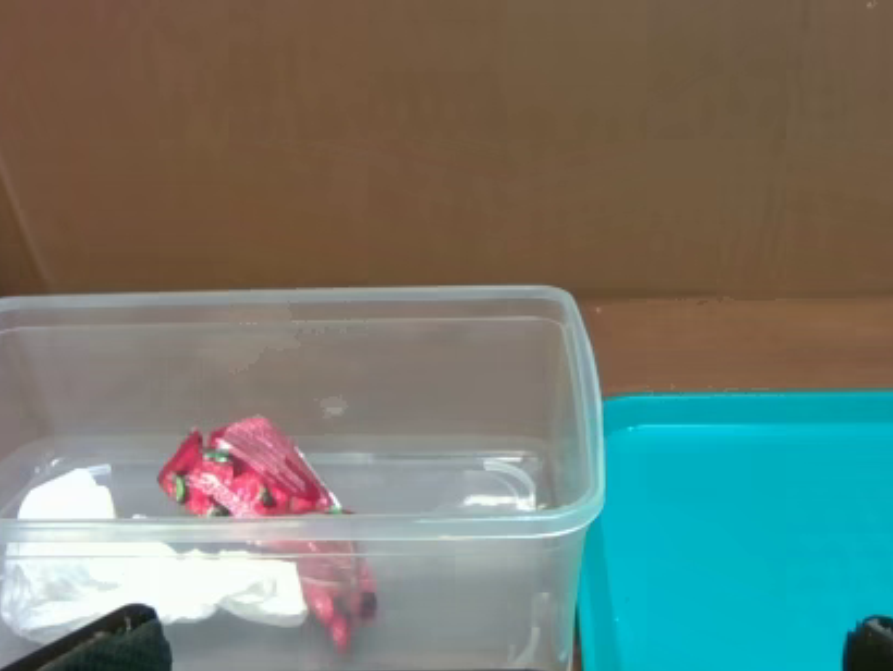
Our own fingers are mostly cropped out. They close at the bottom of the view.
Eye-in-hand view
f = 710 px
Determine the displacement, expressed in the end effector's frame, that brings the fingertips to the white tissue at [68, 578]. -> 17 cm to the left, 11 cm down and 14 cm forward
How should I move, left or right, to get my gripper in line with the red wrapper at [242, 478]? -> left
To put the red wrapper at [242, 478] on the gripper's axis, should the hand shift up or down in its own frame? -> down
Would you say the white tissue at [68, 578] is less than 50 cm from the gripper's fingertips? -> yes
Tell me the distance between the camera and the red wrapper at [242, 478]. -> ~34 cm
